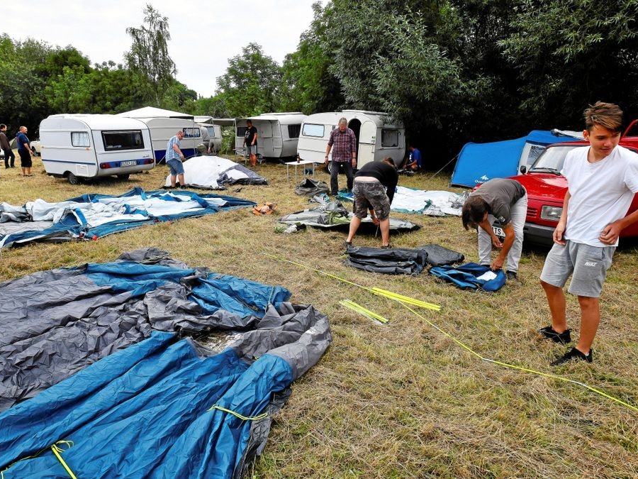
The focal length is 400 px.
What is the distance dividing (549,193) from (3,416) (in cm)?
648

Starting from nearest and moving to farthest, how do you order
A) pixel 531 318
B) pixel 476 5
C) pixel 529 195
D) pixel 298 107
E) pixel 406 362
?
pixel 406 362, pixel 531 318, pixel 529 195, pixel 476 5, pixel 298 107

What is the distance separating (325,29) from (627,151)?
2137 cm

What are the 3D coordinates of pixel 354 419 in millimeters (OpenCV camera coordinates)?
(231, 1212, 2686)

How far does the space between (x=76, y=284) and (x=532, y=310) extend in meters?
4.94

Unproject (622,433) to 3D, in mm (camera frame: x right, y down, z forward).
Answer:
(1940, 1244, 2671)

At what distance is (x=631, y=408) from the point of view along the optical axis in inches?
114

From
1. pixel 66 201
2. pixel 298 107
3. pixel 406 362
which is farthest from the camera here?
pixel 298 107

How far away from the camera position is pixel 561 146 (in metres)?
7.21

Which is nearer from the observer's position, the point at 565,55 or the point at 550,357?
the point at 550,357

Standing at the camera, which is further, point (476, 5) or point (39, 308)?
point (476, 5)

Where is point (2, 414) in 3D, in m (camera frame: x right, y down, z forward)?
(-1.90, 1.04, 2.26)

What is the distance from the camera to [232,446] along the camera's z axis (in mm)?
2252

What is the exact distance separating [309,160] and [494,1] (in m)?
7.96

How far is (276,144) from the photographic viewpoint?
56.8 feet

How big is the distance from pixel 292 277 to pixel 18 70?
39.2m

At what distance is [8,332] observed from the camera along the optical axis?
3255mm

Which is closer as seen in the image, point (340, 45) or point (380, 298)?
point (380, 298)

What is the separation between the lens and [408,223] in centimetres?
732

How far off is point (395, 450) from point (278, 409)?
0.79m

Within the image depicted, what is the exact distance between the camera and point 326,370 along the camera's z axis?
3.18m

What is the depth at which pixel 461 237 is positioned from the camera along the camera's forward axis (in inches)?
281

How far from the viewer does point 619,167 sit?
2795 mm
